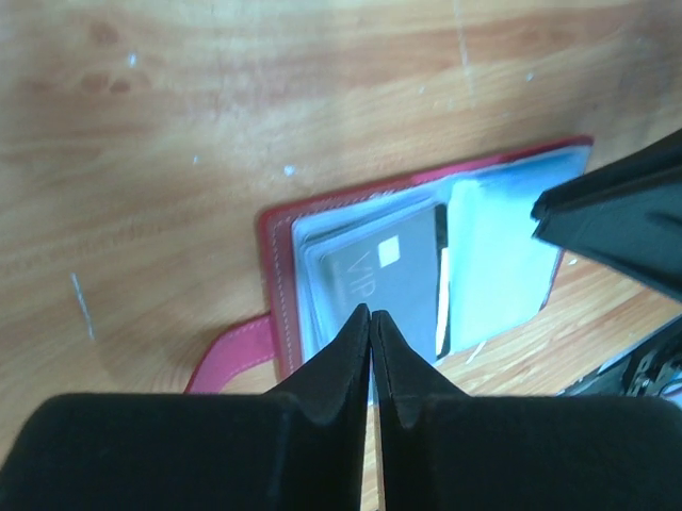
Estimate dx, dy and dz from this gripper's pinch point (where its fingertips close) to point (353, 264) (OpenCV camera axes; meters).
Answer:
(-0.005, -0.017, 0.021)

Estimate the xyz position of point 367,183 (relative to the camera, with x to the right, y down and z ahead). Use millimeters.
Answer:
(9, -25, 162)

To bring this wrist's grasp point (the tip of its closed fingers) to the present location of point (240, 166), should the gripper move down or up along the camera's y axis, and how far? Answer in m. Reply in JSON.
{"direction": "up", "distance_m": 0.046}

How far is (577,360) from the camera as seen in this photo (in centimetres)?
33.5

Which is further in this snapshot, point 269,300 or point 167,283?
point 269,300

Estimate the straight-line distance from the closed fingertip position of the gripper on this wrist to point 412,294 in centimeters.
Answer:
5.1

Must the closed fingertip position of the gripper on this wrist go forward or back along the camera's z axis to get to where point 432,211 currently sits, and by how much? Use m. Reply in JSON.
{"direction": "forward", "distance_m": 0.029}

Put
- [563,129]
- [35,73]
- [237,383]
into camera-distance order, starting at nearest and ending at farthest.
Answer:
[35,73]
[237,383]
[563,129]

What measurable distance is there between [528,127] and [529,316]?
0.121 metres

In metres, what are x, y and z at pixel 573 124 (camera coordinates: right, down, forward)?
(0.106, -0.060, 0.202)

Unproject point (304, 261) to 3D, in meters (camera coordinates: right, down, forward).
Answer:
(-0.013, 0.002, 0.162)

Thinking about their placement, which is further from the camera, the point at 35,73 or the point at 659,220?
the point at 659,220

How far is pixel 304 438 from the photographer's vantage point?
0.038 metres

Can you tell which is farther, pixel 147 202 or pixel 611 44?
pixel 611 44

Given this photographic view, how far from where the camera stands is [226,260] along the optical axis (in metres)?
0.149

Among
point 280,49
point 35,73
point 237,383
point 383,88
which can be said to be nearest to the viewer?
point 35,73

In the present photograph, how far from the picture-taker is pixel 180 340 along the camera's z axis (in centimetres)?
15.5

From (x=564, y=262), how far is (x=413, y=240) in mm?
127

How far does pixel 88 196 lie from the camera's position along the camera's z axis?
121 mm

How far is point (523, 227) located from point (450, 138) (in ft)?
0.225

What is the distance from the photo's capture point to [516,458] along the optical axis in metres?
0.030

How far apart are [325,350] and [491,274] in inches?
5.42

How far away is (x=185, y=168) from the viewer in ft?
0.424

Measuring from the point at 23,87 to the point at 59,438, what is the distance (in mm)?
99

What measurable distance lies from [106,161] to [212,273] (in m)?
0.046

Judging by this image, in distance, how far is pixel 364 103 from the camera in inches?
5.77

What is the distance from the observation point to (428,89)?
155 millimetres
